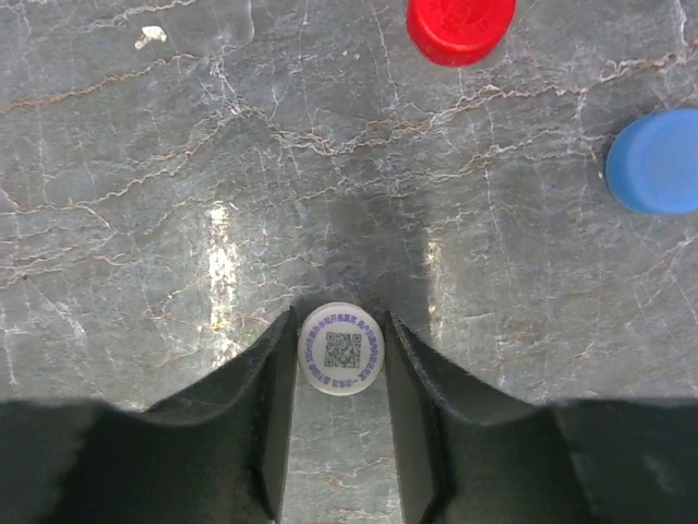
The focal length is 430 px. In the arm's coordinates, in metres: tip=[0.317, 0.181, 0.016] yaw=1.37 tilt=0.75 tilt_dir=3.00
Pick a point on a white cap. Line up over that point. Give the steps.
White cap: at (344, 352)
Going straight down, the gripper lands at: (341, 322)
Error right in the picture: about 0.001 m
Error up in the picture: about -0.008 m
Picture right, in the arm's axes = (cos(yaw), sin(yaw)) = (cos(1.37), sin(1.37)) = (0.199, 0.980)
Picture up, in the arm's axes = (-sin(yaw), cos(yaw)) = (-0.980, 0.199)
Move = error right * picture right + error up * picture up = 0.001 * (0.199, 0.980) + (-0.008) * (-0.980, 0.199) = (0.008, -0.001) m
Goal = tip + move = (0.317, 0.181) + (0.008, -0.001) = (0.325, 0.180) m
Length of the move = sqrt(0.008^2 + (-0.001)^2) = 0.008 m
Lined up before the move (within 0.02 m)? 0.008 < 0.02, so yes
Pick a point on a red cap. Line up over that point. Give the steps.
Red cap: at (460, 24)
Going straight down, the gripper lands at: (341, 322)
Error right in the picture: about 0.037 m
Error up in the picture: about 0.094 m
Picture right, in the arm's axes = (cos(yaw), sin(yaw)) = (cos(1.37), sin(1.37)) = (0.199, 0.980)
Picture up, in the arm's axes = (-sin(yaw), cos(yaw)) = (-0.980, 0.199)
Move = error right * picture right + error up * picture up = 0.037 * (0.199, 0.980) + 0.094 * (-0.980, 0.199) = (-0.085, 0.055) m
Goal = tip + move = (0.317, 0.181) + (-0.085, 0.055) = (0.232, 0.236) m
Length of the move = sqrt((-0.085)^2 + 0.055^2) = 0.101 m
Lined up before the move (within 0.02 m)? 0.101 >= 0.02, so no
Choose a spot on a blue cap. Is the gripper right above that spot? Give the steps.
Blue cap: at (659, 162)
Going straight down, the gripper lands at: (341, 322)
Error right in the picture: about 0.099 m
Error up in the picture: about 0.054 m
Picture right, in the arm's axes = (cos(yaw), sin(yaw)) = (cos(1.37), sin(1.37)) = (0.199, 0.980)
Picture up, in the arm's axes = (-sin(yaw), cos(yaw)) = (-0.980, 0.199)
Move = error right * picture right + error up * picture up = 0.099 * (0.199, 0.980) + 0.054 * (-0.980, 0.199) = (-0.033, 0.108) m
Goal = tip + move = (0.317, 0.181) + (-0.033, 0.108) = (0.284, 0.289) m
Length of the move = sqrt((-0.033)^2 + 0.108^2) = 0.113 m
Lined up (within 0.02 m)? 0.113 >= 0.02, so no
